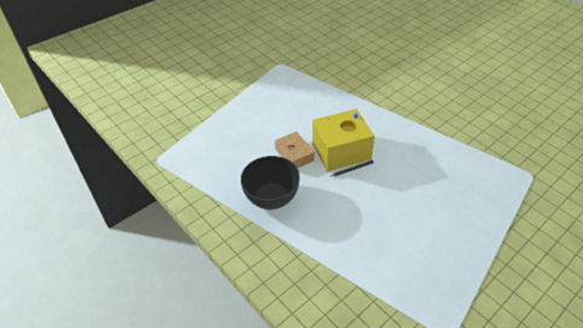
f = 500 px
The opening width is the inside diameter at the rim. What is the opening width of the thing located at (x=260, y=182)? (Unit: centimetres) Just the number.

9

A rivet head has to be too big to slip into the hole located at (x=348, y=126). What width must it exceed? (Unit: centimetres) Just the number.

3

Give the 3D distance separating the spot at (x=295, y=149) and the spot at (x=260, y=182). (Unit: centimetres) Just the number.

9

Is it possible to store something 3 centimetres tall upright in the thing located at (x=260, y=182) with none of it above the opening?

yes

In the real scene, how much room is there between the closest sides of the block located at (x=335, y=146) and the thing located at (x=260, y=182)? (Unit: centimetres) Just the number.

6

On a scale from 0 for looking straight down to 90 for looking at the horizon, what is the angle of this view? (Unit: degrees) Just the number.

43

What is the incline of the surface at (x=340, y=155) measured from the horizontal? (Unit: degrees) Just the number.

90

